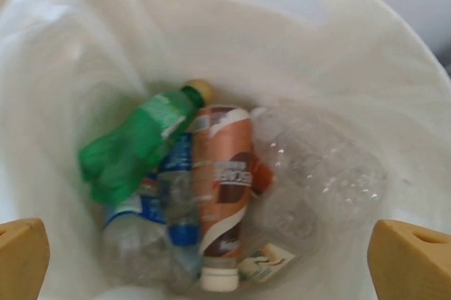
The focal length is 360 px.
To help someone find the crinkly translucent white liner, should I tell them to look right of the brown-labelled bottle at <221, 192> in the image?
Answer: no
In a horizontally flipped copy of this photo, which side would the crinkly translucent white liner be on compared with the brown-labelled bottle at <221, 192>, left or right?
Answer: right
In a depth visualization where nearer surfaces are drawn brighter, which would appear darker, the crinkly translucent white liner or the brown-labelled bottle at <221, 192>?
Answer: the brown-labelled bottle
